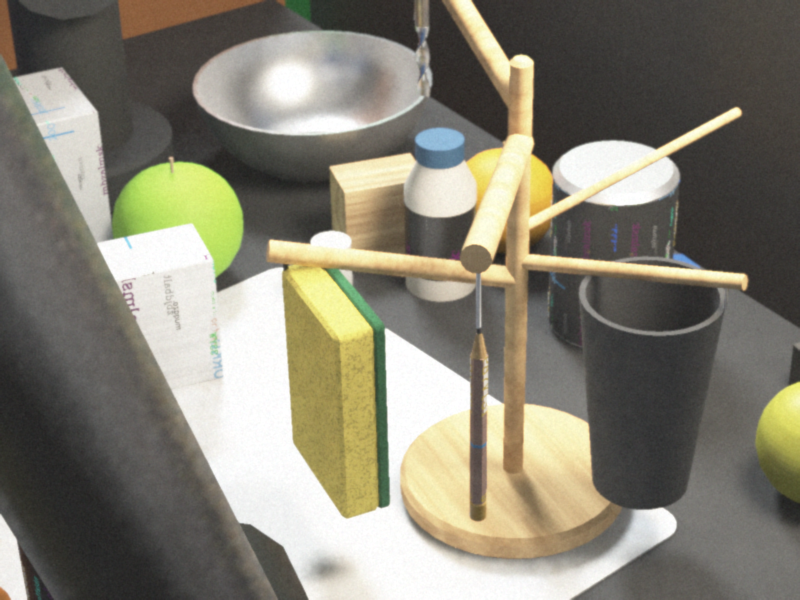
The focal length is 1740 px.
Input: Pick the nearer of the bowl and the cup.
Output: The cup.
Input: What would a ruler say the cup is, lengthwise in millimetres?
Output: 113 mm.
Input: Looking at the picture, what's the actual width of the cup in millimetres?
Output: 57 mm.
Input: Which is at less depth: the block at 371,203 or the sponge at 337,387?
Output: The sponge.
